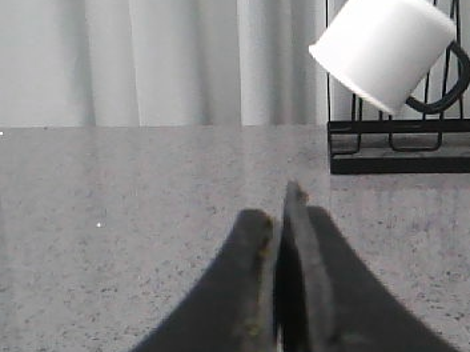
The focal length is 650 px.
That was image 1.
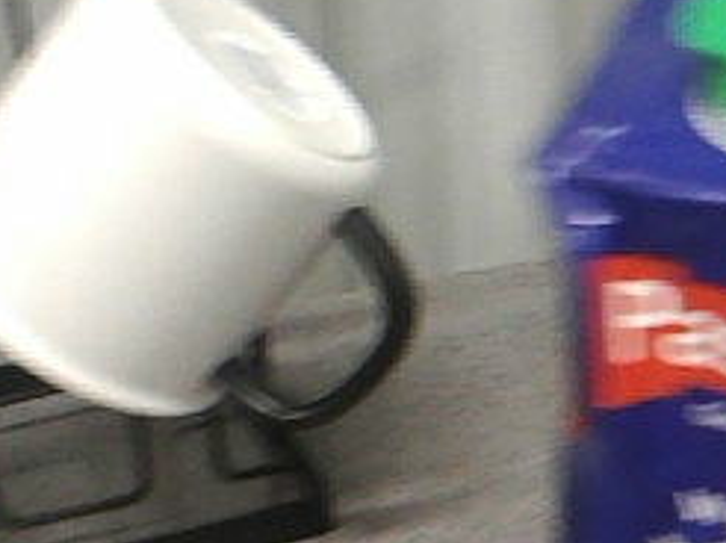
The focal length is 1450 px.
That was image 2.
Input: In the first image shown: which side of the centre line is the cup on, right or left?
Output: right
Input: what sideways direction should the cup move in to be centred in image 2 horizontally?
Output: right
